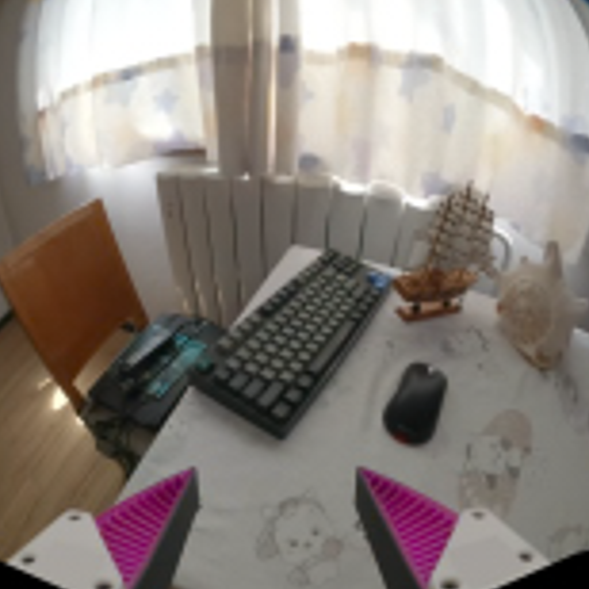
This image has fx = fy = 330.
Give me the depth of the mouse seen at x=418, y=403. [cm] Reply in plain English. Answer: 36.0 centimetres, roughly.
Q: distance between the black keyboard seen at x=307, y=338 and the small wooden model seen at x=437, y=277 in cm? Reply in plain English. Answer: Roughly 22.9 centimetres in a straight line.
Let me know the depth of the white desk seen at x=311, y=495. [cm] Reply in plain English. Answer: The depth is 28.6 centimetres.
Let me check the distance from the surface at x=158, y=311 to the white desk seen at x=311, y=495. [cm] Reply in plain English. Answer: Just about 128.8 centimetres.
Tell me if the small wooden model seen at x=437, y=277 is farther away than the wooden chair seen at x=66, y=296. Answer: no
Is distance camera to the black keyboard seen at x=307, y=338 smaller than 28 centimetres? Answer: no
